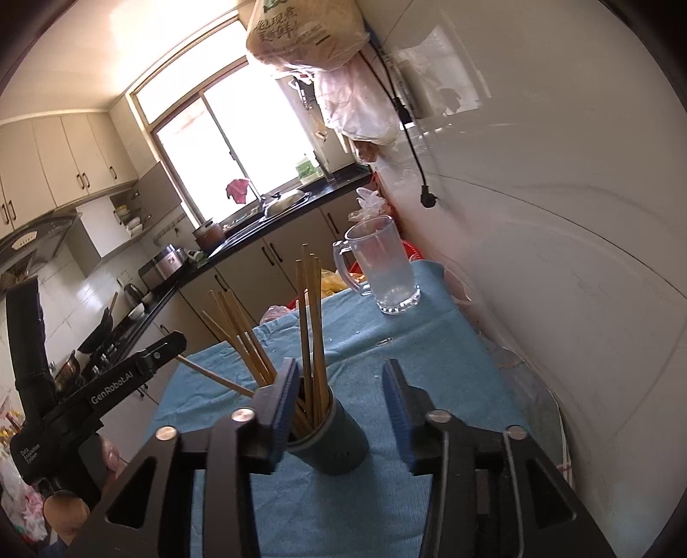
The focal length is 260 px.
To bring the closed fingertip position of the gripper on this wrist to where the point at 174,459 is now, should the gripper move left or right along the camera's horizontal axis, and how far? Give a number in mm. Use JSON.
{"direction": "left", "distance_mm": 50}

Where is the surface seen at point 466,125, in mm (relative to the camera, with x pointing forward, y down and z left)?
(277, -237, -177)

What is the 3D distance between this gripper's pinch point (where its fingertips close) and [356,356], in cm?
27.1

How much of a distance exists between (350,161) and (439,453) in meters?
1.871

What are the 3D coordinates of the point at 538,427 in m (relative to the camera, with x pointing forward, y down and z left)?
(0.275, 0.196, -0.300)

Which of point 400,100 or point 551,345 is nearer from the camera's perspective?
point 551,345

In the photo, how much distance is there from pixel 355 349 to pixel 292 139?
1794 millimetres

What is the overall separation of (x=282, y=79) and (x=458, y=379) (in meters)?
2.041

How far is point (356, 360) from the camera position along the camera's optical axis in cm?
38.8

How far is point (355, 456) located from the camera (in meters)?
0.243

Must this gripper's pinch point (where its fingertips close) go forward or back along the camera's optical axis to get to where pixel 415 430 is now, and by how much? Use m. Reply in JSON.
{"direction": "back", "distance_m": 0.056}

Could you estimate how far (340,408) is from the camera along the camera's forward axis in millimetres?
227

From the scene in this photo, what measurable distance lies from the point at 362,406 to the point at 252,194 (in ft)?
6.101

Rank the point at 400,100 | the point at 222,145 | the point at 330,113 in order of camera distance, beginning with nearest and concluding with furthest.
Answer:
the point at 400,100 < the point at 330,113 < the point at 222,145

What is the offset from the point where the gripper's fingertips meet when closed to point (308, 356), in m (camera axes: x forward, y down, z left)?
(0.086, 0.013, 0.027)

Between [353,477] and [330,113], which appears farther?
[330,113]

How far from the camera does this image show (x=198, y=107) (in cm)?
145.6

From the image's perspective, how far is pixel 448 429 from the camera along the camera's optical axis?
70 mm

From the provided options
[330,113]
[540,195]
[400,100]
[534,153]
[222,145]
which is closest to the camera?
[534,153]

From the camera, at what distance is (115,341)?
1101 mm

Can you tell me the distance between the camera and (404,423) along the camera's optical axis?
7.8 centimetres

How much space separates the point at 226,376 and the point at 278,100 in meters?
1.900

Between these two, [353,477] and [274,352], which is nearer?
[353,477]

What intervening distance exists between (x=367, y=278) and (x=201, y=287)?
144.9cm

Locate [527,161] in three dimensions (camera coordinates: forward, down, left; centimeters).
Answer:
(20.1, -14.6, -20.3)

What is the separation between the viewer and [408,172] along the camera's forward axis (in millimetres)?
669

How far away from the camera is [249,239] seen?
1.417 meters
